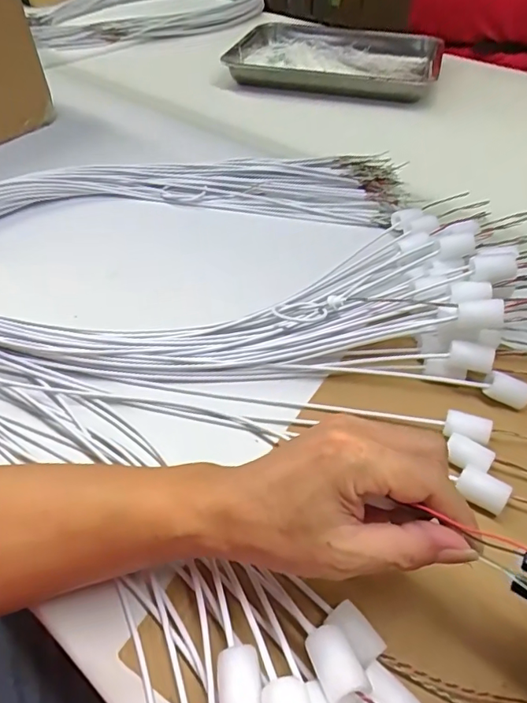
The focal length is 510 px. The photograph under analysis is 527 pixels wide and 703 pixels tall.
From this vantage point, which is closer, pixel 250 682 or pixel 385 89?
pixel 250 682

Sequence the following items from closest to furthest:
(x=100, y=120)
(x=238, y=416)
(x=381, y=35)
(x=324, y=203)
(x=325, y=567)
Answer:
1. (x=325, y=567)
2. (x=238, y=416)
3. (x=324, y=203)
4. (x=100, y=120)
5. (x=381, y=35)

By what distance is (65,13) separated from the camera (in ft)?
4.221

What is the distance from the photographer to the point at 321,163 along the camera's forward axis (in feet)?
2.214

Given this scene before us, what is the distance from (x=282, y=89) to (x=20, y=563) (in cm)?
90.9

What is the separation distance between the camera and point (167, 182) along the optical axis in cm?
65.8

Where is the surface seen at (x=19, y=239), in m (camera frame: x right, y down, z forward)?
(-0.303, -0.139, 0.637)

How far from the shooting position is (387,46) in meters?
1.093

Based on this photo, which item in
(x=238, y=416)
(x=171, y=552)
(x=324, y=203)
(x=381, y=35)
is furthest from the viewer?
(x=381, y=35)

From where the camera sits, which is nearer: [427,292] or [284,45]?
[427,292]

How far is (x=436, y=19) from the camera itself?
119.8cm

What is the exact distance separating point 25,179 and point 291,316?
388mm

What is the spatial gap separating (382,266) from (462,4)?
0.975 m

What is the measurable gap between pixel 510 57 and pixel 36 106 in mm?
1022

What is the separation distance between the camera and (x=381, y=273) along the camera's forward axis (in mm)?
519

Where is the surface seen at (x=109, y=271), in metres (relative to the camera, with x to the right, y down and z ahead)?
(-0.204, -0.106, 0.680)

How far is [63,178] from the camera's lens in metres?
0.636

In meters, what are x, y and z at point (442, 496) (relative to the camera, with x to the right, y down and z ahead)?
(0.085, 0.069, 0.243)

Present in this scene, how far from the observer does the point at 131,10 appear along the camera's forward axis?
1.350 m

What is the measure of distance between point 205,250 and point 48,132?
37.6cm

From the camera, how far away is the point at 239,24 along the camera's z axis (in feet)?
4.248

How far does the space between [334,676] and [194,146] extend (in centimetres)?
82.2

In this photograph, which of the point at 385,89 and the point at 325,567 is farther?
the point at 385,89
